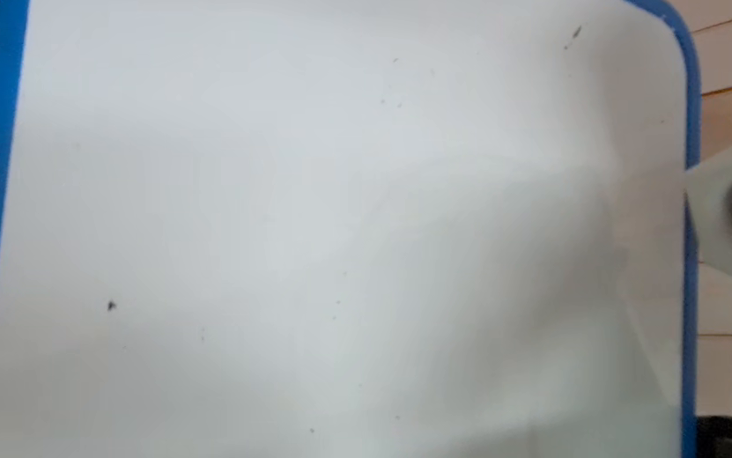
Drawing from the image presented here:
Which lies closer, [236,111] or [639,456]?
[236,111]

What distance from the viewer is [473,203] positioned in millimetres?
182

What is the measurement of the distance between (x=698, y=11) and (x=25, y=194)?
64.0 cm

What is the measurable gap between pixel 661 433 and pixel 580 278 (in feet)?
0.180

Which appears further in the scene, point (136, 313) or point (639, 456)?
point (639, 456)

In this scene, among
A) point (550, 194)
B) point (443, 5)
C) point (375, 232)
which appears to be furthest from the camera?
point (550, 194)

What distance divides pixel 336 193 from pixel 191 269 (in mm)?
43

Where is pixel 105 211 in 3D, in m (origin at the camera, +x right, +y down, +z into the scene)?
(-0.049, -0.004, 0.106)

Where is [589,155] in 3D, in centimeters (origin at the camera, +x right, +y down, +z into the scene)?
(6.6, -2.0, 22.4)

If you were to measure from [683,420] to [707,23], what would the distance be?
19.06 inches

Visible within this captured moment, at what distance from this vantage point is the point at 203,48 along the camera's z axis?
12.7 centimetres

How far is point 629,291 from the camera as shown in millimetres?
224

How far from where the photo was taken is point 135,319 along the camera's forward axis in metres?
0.108

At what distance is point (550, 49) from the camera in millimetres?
220

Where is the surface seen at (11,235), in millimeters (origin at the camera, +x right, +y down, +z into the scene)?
(-62, 0, 94)

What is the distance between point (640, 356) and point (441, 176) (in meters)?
0.096

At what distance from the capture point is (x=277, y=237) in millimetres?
133

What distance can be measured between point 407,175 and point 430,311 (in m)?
0.033

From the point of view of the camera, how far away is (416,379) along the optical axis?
159 millimetres

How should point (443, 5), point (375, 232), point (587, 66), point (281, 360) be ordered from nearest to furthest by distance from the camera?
point (281, 360) < point (375, 232) < point (443, 5) < point (587, 66)

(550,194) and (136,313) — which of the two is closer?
(136,313)

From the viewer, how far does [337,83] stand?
15.3 cm

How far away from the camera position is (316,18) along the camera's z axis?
151 millimetres
